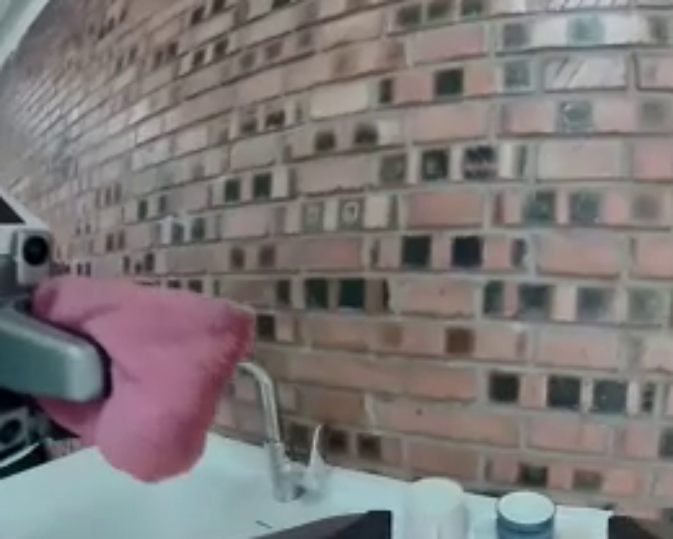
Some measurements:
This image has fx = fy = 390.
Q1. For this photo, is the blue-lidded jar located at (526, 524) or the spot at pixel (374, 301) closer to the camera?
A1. The blue-lidded jar located at (526, 524).

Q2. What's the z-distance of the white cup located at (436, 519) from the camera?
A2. 413 mm.

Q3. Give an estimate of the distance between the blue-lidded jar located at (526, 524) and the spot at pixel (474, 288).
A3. 312 mm.

